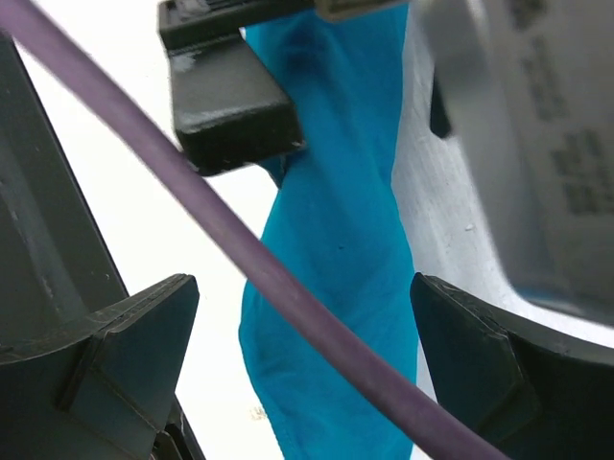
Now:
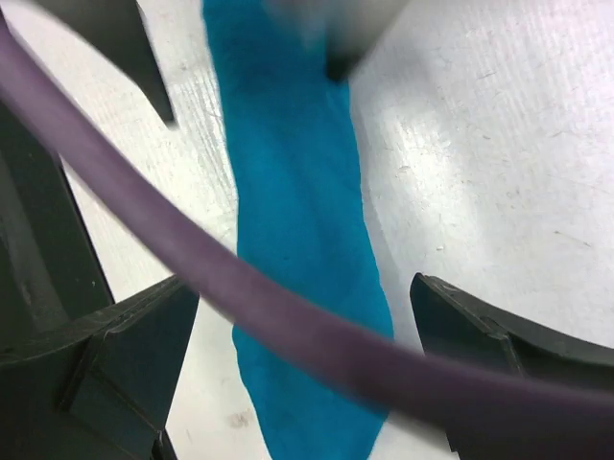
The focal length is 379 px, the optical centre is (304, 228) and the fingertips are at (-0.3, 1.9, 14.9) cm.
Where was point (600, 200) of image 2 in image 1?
out of view
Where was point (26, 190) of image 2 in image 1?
[37, 185]
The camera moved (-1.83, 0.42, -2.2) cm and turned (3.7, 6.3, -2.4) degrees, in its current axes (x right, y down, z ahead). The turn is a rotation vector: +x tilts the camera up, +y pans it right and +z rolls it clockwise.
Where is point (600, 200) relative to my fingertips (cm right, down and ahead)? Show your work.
Same point in image 1: out of view, so can't triangulate
Estimated depth ≈ 21.6 cm
Right of the camera ≈ 17.1 cm
Down from the camera ≈ -1.6 cm
Offset = (right, down, depth) - fingertips = (17.1, -1.6, 21.6) - (-0.3, 1.9, 14.9) = (17.4, -3.5, 6.7) cm
Would closing now pinch that exact spot? no
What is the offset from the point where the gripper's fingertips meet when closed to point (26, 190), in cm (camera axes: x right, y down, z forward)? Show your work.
Same point in image 1: (37, 185)
Lens distortion: small
With the camera's turn undone = (37, 185) rotated by (-3.7, -6.3, 2.4) degrees = (-27, 194)
Disparity in x = -27 - 26 = -53 px
Pixels from centre = -27 - 304 = -331 px
Depth = (focal length * move right - pixels from centre * move ahead) / disparity = (379 * (-1.83) - (-331) * (-2.2)) / (-53) = (-693.57 - 728.2) / (-53) = -1421.77 / (-53) = 26.8 cm
Right of the camera ≈ -20.0 cm
Down from the camera ≈ -2.8 cm
Offset = (right, down, depth) - fingertips = (-20.0, -2.8, 26.8) - (-0.3, 1.9, 14.9) = (-19.7, -4.7, 11.9) cm
Would closing now pinch that exact spot? no
